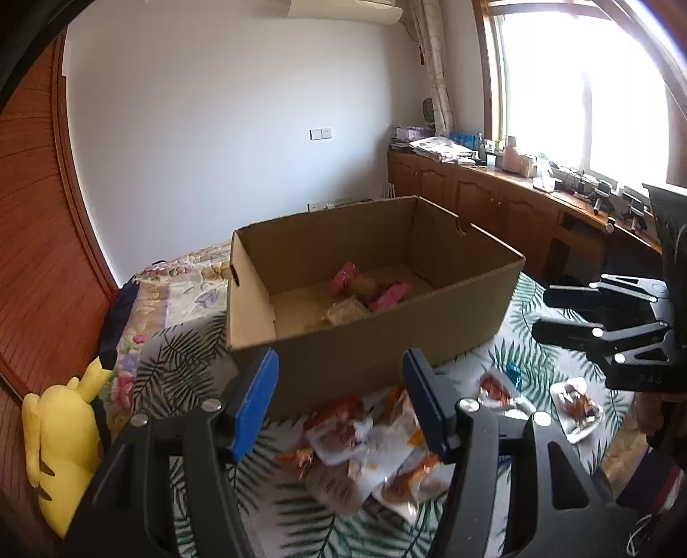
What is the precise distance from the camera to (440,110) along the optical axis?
62.88 inches

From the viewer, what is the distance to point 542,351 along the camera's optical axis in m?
0.276

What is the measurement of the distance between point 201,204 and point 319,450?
1.984m

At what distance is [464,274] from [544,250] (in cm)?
113.7

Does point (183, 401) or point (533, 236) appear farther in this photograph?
point (533, 236)

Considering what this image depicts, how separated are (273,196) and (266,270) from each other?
1.721 meters

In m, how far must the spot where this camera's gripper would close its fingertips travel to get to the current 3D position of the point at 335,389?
0.124

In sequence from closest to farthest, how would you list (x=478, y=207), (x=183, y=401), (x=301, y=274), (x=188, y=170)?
(x=183, y=401) → (x=301, y=274) → (x=478, y=207) → (x=188, y=170)

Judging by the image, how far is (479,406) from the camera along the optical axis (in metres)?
0.070

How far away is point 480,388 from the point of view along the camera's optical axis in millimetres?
223

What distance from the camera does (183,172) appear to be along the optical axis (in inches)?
60.24

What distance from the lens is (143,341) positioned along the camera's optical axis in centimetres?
59.3

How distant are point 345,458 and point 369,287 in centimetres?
24.8

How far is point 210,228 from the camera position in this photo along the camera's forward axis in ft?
6.038

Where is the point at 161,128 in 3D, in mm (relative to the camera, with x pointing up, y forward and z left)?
(1090, 1272, 1259)

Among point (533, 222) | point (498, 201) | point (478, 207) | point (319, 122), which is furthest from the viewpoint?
point (319, 122)

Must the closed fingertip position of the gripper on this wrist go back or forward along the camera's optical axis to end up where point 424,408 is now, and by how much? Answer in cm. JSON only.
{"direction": "back", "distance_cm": 4.8}

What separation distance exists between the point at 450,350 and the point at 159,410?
36.4 centimetres

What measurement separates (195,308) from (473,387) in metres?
0.853

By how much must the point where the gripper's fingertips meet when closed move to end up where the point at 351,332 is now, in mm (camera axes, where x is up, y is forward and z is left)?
(-1, 64, -8)

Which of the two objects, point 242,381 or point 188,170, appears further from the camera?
point 188,170

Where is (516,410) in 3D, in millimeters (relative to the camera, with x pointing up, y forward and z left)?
(-119, 188, -166)

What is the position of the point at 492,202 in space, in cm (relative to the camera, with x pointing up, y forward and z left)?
(47.5, 129.2, -87.4)

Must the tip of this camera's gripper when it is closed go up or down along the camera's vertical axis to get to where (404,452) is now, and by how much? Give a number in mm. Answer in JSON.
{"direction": "down", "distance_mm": 108}

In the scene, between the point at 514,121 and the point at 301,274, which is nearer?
the point at 301,274

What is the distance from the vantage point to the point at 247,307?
0.265 meters

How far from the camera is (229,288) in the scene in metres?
0.234
